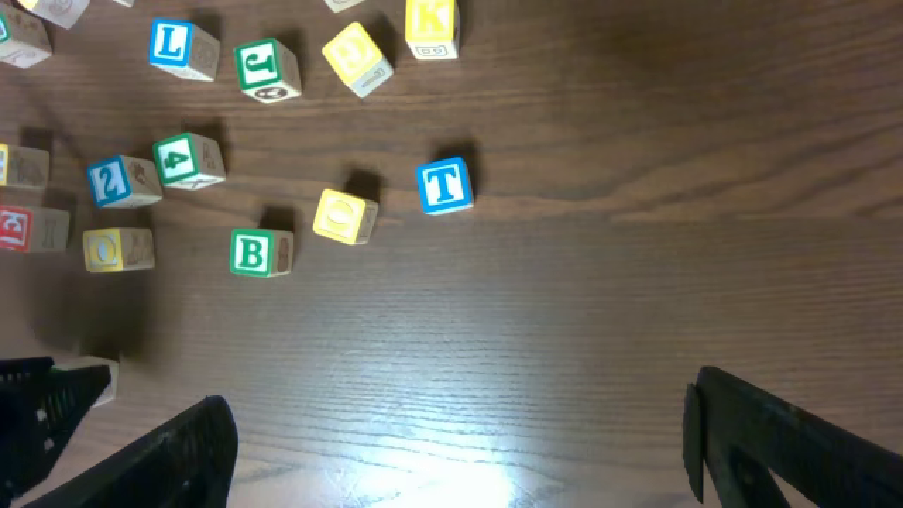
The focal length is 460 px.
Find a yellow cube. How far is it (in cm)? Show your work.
Pixel: (117, 246)
Edge pixels: (119, 229), (119, 271)
Span in pixels = 271 - 229 = 42 px
Real span ≈ 3.0 cm
Distance from the camera = focal length · real span / span in pixels = 460 · 3.0 / 42 = 32.9 cm
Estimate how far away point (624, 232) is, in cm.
29.8
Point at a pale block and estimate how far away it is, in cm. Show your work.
Pixel: (23, 161)
Edge pixels: (24, 147), (24, 186)
Span in pixels = 186 - 147 = 39 px
Real span ≈ 2.9 cm
Distance from the camera = focal length · real span / span in pixels = 460 · 2.9 / 39 = 34.2 cm
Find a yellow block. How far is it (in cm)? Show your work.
Pixel: (353, 54)
Edge pixels: (334, 68), (370, 38)
Span in pixels = √((370 - 334)² + (68 - 38)²) = 47 px
Real span ≈ 2.9 cm
Distance from the camera = focal length · real span / span in pixels = 460 · 2.9 / 47 = 28.4 cm
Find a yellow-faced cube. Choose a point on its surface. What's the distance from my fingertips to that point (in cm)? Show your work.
Where the fingertips would meet: pixel (446, 420), depth ≈ 9.5 cm
Yellow-faced cube: pixel (346, 212), depth ≈ 29.4 cm
Ahead = object depth - fingertip depth = 29.4 - 9.5 = 19.9 cm
Right of the fingertips ≈ -6.4 cm
Down from the fingertips ≈ -6.0 cm
Distance = √(ahead² + right² + down²) = √(19.9² + (-6.4)² + (-6.0)²) = 21.7 cm
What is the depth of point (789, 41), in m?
0.280
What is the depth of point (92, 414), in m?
0.362
